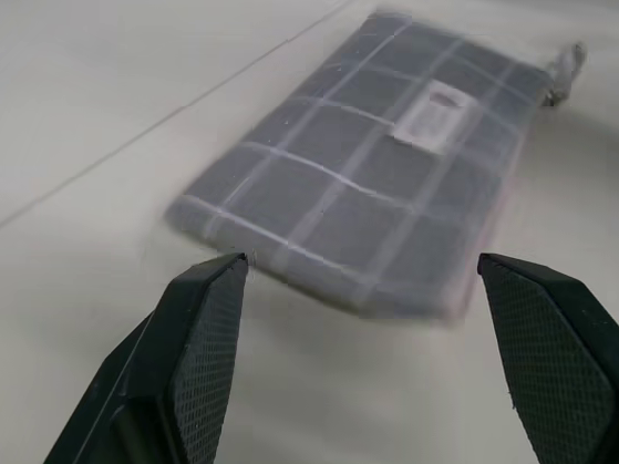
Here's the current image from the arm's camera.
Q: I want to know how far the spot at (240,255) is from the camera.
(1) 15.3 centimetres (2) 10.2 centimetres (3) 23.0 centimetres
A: (2) 10.2 centimetres
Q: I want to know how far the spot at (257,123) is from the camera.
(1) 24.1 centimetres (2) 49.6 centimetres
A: (1) 24.1 centimetres
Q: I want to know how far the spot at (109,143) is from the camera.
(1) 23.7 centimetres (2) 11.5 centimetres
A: (1) 23.7 centimetres
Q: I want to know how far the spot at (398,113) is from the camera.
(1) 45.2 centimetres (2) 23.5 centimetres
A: (2) 23.5 centimetres
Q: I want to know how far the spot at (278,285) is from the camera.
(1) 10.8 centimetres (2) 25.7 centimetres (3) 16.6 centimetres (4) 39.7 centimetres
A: (3) 16.6 centimetres
